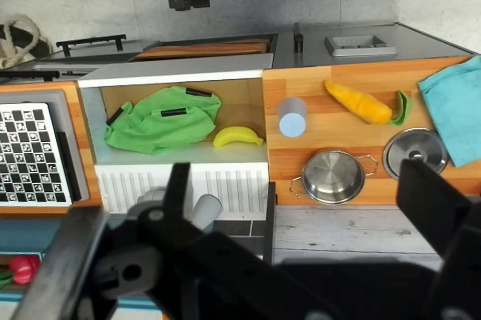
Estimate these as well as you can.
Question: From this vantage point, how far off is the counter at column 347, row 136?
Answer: 62.4 centimeters.

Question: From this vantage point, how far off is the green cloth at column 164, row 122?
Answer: 74.7 centimeters.

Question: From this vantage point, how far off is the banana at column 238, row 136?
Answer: 74.7 centimeters.

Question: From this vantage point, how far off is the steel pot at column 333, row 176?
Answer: 65.1 centimeters.

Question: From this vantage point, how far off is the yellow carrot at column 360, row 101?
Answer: 56.2 centimeters.

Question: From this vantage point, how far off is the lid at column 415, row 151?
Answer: 61.2 centimeters.

